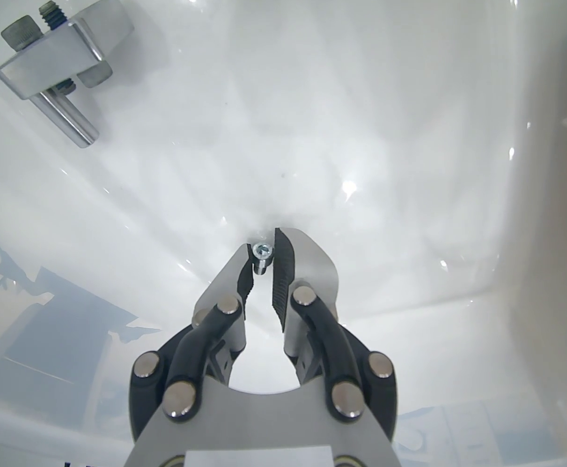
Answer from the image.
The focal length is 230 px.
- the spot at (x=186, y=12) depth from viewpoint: 6 cm
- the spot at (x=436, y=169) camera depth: 10 cm
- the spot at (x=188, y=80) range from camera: 8 cm
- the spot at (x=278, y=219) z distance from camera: 12 cm
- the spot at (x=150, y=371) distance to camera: 6 cm
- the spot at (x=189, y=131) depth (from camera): 9 cm
